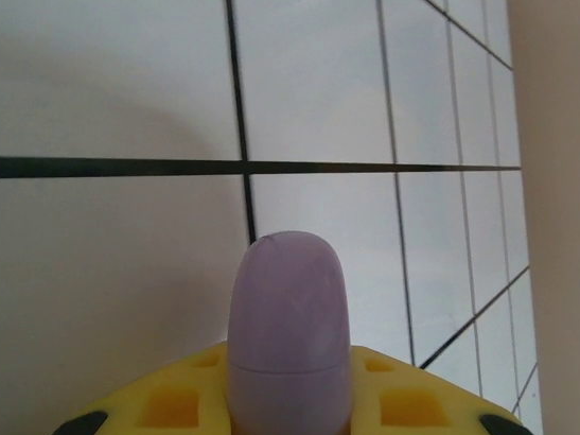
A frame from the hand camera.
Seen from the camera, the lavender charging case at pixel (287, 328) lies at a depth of 6.2cm.
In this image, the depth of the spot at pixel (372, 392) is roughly 7.0cm.
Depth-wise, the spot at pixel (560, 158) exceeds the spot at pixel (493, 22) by 9.1cm.
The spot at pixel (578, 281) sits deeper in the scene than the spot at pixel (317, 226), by 31.6cm.
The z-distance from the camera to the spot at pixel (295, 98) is 14.3cm.
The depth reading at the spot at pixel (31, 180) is 7.8cm.
